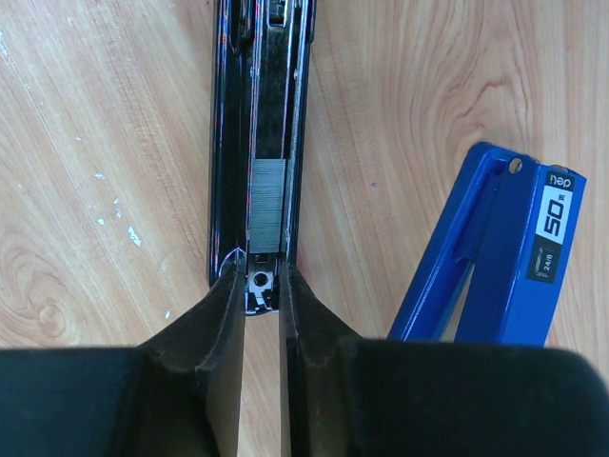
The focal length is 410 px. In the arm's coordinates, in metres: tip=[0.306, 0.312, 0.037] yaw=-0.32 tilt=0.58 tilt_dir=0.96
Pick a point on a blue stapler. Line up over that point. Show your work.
Blue stapler: pixel (500, 243)
Spot straight below the gripper: (235, 251)
Offset right in the image ≈ 0.096 m
Offset up in the image ≈ 0.009 m
Image right, in the arm's axes = (cos(yaw), sin(yaw)) = (cos(-0.32), sin(-0.32)) = (0.949, -0.315)
Image up, in the arm's axes = (-sin(yaw), cos(yaw)) = (0.315, 0.949)
Move = offset right × image right + offset up × image up = 0.096 × (0.949, -0.315) + 0.009 × (0.315, 0.949) = (0.094, -0.022) m
Goal = tip + move = (0.306, 0.312) + (0.094, -0.022) = (0.400, 0.290) m
Length of the move = √(0.094² + (-0.022)²) = 0.097 m
Lined up before the move (within 0.02 m)? 0.097 ≥ 0.02, so no
